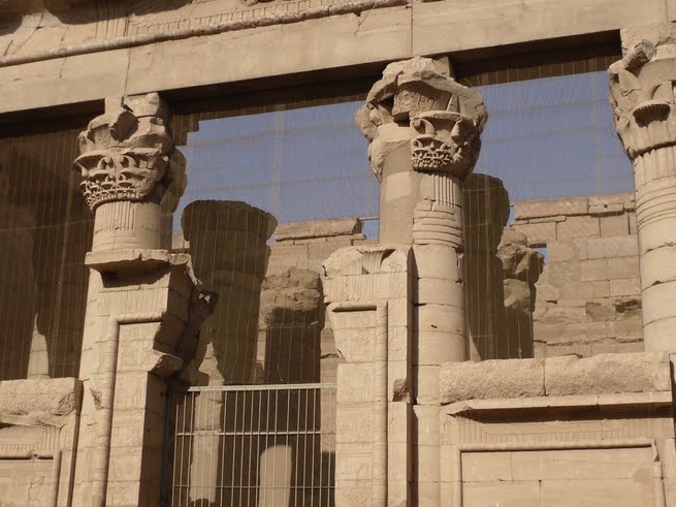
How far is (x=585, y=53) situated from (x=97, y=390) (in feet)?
20.1

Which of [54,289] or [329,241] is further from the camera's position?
[329,241]

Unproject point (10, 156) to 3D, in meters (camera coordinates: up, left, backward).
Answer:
(1.32, 4.44, -13.71)

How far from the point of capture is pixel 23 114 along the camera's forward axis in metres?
12.1

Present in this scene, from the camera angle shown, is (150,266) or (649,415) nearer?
(649,415)

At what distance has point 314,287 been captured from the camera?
17049mm

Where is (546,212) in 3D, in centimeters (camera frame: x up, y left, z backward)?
(68, -345, -1696)

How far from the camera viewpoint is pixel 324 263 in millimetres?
10103

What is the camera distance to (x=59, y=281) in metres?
14.5

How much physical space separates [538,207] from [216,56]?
7.53 metres

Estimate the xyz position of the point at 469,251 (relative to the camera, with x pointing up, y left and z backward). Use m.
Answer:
(0.03, -1.80, -14.02)

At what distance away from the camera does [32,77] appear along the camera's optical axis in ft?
39.7

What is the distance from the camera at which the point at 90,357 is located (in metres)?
10.7

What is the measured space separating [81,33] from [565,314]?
8.59 m

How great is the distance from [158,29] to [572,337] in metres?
8.15

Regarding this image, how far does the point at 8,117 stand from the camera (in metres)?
12.2

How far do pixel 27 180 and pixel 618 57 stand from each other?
7918 mm

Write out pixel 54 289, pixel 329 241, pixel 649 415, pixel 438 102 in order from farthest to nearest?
pixel 329 241 → pixel 54 289 → pixel 438 102 → pixel 649 415

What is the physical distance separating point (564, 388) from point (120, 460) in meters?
4.42

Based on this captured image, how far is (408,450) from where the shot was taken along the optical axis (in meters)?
9.33

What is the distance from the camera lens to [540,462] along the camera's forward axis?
9055mm

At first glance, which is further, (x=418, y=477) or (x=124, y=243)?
(x=124, y=243)

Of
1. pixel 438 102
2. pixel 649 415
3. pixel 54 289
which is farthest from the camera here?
pixel 54 289
